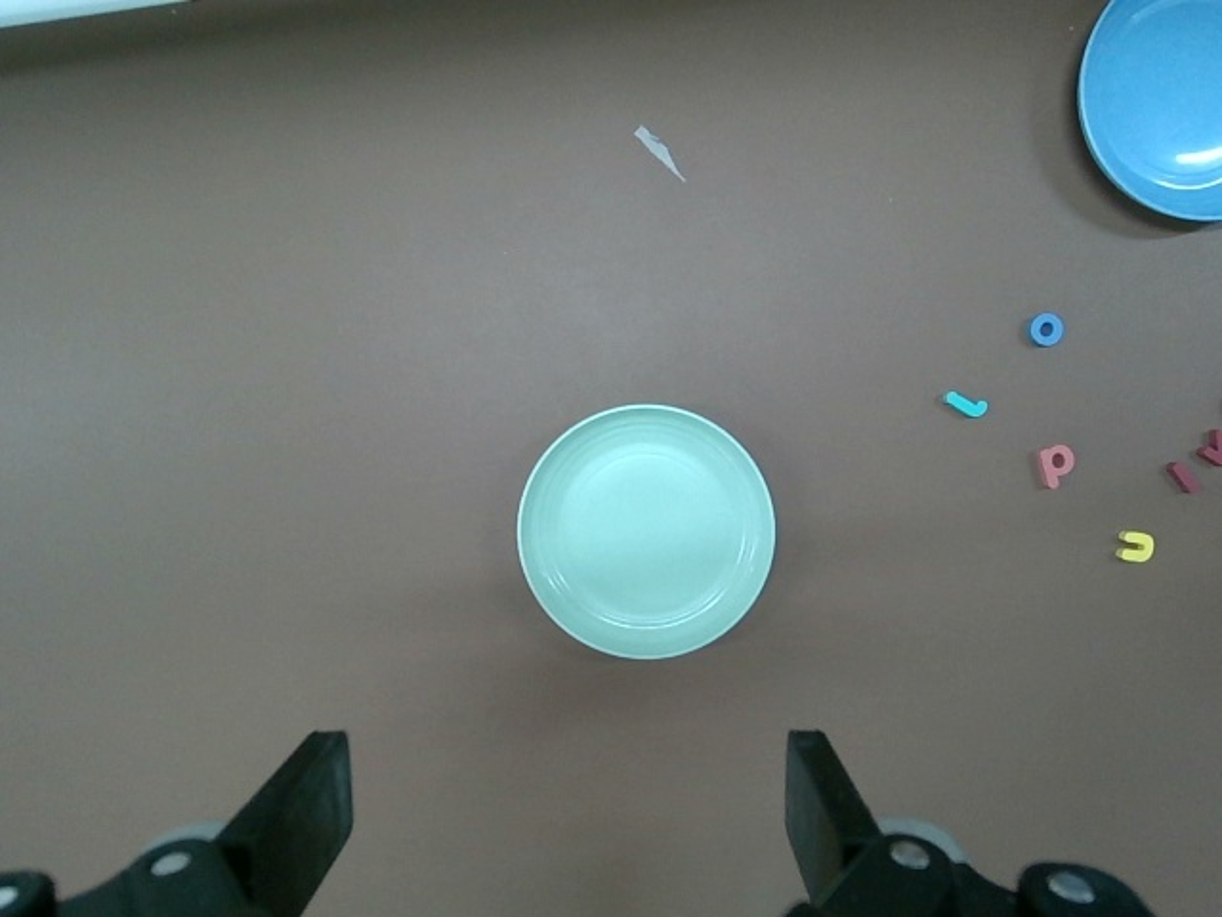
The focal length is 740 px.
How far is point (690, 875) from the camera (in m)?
0.616
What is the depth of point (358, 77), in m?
0.569
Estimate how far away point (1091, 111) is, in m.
0.547
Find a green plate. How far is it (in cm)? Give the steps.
Pixel: (646, 524)
Endpoints: (556, 442), (736, 621)
Size in the image = √((736 - 556)² + (621 - 442)²) = 254 px
Physical size ≈ 19.6 cm
Depth = focal length × physical size / size in the image = 740 × 19.6 / 254 = 57.1 cm
